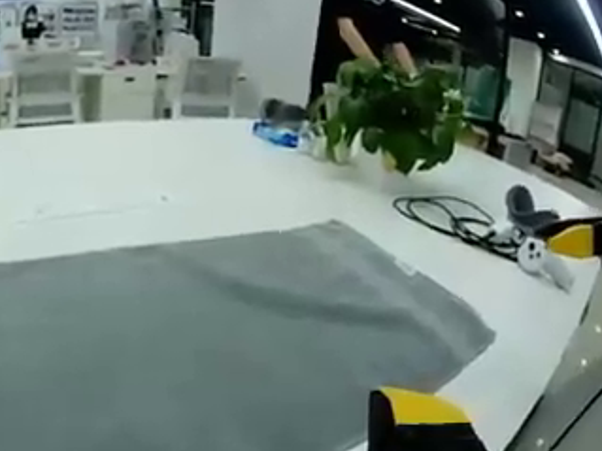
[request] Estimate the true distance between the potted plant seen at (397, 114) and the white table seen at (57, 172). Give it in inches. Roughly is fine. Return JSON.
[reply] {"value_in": 28}
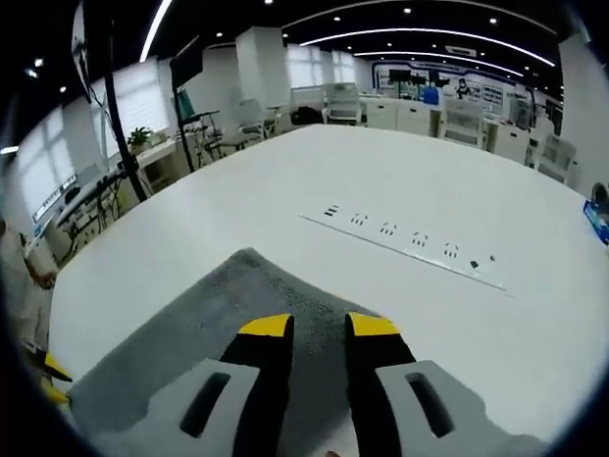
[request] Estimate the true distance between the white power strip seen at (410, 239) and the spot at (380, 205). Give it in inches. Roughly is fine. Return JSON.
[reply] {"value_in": 3}
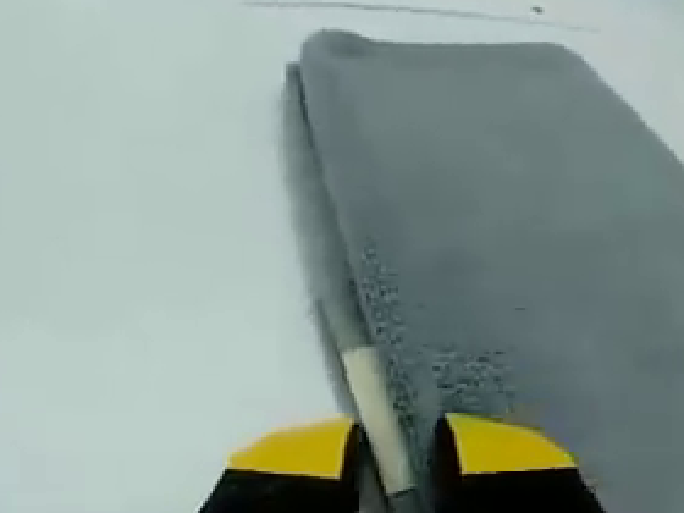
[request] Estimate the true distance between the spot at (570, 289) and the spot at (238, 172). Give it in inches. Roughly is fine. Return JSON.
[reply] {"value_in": 5}
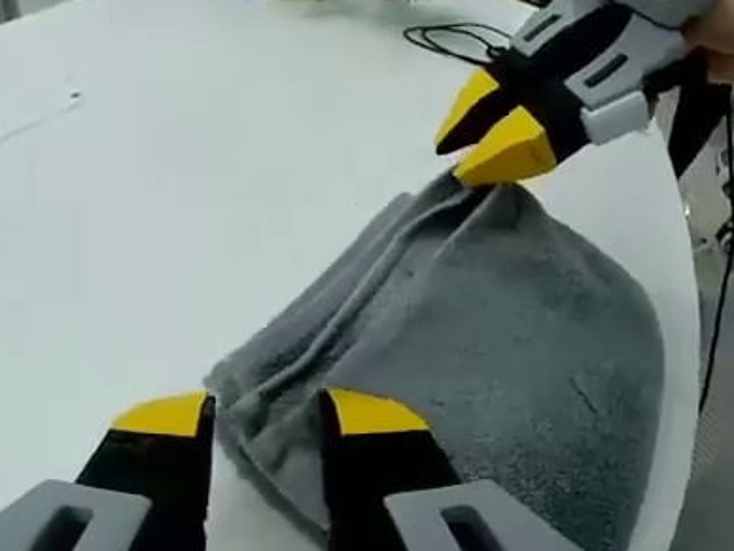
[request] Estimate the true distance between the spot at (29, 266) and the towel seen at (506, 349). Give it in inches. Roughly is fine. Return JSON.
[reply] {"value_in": 10}
